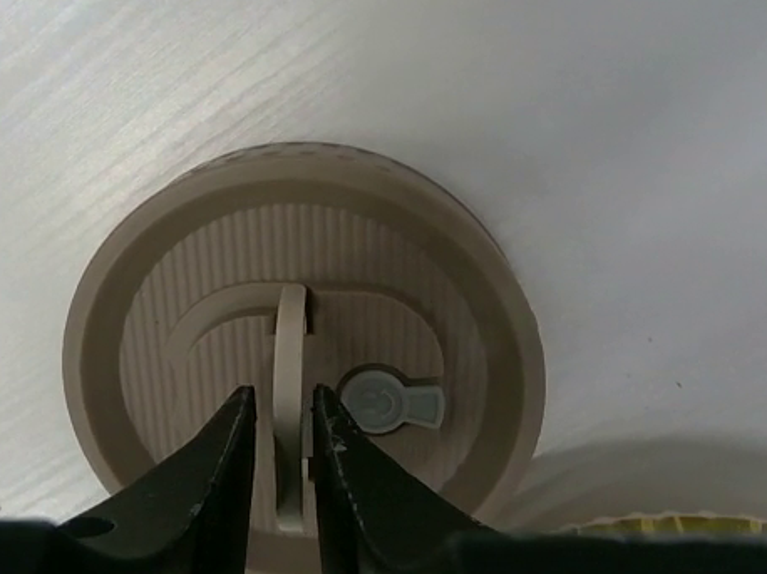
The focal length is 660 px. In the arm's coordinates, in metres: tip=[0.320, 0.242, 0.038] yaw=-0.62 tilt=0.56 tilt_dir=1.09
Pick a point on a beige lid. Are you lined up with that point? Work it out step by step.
Beige lid: at (146, 337)
Going straight down, the gripper lands at: (279, 397)
Error right in the image ≈ -0.034 m
Error up in the image ≈ 0.009 m
Image right, in the arm's axes = (cos(yaw), sin(yaw)) = (cos(-0.62), sin(-0.62)) = (0.814, -0.581)
Image up, in the arm's axes = (-sin(yaw), cos(yaw)) = (0.581, 0.814)
Move = error right × image right + error up × image up = -0.034 × (0.814, -0.581) + 0.009 × (0.581, 0.814) = (-0.022, 0.027) m
Goal = tip + move = (0.320, 0.242) + (-0.022, 0.027) = (0.298, 0.269) m
Length of the move = √((-0.022)² + 0.027²) = 0.035 m
Lined up (within 0.02 m)? 0.035 ≥ 0.02, so no
